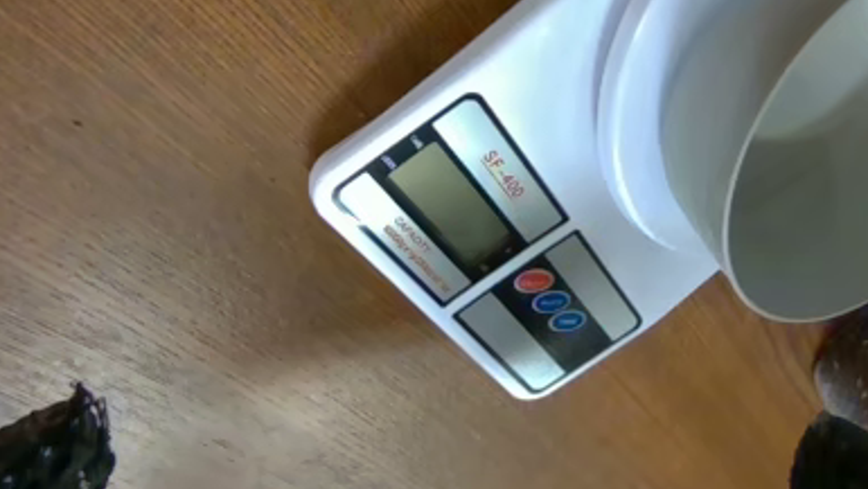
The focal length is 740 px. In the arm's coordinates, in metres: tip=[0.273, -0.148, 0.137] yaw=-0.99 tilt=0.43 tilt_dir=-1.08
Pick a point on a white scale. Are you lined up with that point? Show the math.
White scale: pixel (494, 190)
Going straight down, the gripper lands at: (248, 82)
Error right in the picture ≈ 0.072 m
Error up in the picture ≈ -0.041 m
Picture right, in the arm's axes = (cos(yaw), sin(yaw)) = (cos(-0.99), sin(-0.99)) = (0.549, -0.836)
Picture up, in the arm's axes = (-sin(yaw), cos(yaw)) = (0.836, 0.549)
Move = error right · picture right + error up · picture up = 0.072 · (0.549, -0.836) + (-0.041) · (0.836, 0.549) = (0.005, -0.083) m
Goal = tip + move = (0.273, -0.148) + (0.005, -0.083) = (0.278, -0.231) m
Length of the move = √(0.005² + (-0.083)²) = 0.083 m
Lined up (within 0.02 m)? 0.083 ≥ 0.02, so no
